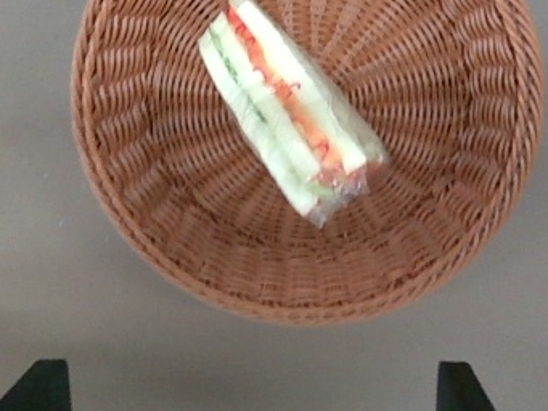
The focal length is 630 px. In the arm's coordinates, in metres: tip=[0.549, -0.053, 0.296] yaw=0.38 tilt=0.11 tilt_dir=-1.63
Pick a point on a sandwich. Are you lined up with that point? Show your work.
Sandwich: pixel (290, 108)
Spot straight below the gripper: (294, 186)
Error right in the image ≈ -0.004 m
Error up in the image ≈ 0.037 m
Image right, in the arm's axes = (cos(yaw), sin(yaw)) = (cos(0.38), sin(0.38)) = (0.929, 0.371)
Image up, in the arm's axes = (-sin(yaw), cos(yaw)) = (-0.371, 0.929)
Move = error right × image right + error up × image up = -0.004 × (0.929, 0.371) + 0.037 × (-0.371, 0.929) = (-0.017, 0.033) m
New position = tip + move = (0.549, -0.053) + (-0.017, 0.033) = (0.532, -0.020) m
Distance to move = √((-0.017)² + 0.033²) = 0.037 m
Lined up (within 0.02 m)? 0.037 ≥ 0.02, so no
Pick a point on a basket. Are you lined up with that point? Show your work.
Basket: pixel (462, 20)
Spot straight below the gripper: (294, 186)
Error right in the image ≈ 0.102 m
Error up in the image ≈ 0.081 m
Image right, in the arm's axes = (cos(yaw), sin(yaw)) = (cos(0.38), sin(0.38)) = (0.929, 0.371)
Image up, in the arm's axes = (-sin(yaw), cos(yaw)) = (-0.371, 0.929)
Move = error right × image right + error up × image up = 0.102 × (0.929, 0.371) + 0.081 × (-0.371, 0.929) = (0.065, 0.113) m
New position = tip + move = (0.549, -0.053) + (0.065, 0.113) = (0.614, 0.060) m
Distance to move = √(0.065² + 0.113²) = 0.130 m
Lined up (within 0.02 m)? 0.130 ≥ 0.02, so no
